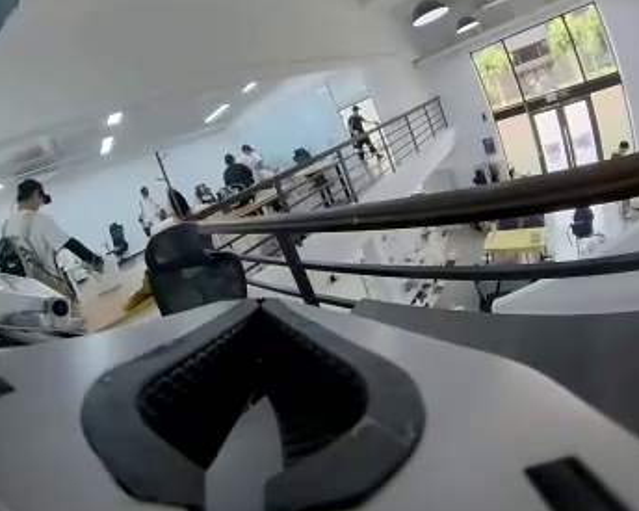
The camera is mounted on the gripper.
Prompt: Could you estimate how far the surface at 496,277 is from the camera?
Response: 56.7 cm.

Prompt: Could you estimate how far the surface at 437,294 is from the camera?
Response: 401.6 cm.

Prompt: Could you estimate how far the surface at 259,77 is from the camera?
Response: 227.8 cm.

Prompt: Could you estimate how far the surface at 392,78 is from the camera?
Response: 401.9 cm.

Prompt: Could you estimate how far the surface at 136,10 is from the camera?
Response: 132.0 cm.

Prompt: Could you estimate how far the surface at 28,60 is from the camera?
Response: 91.5 cm.

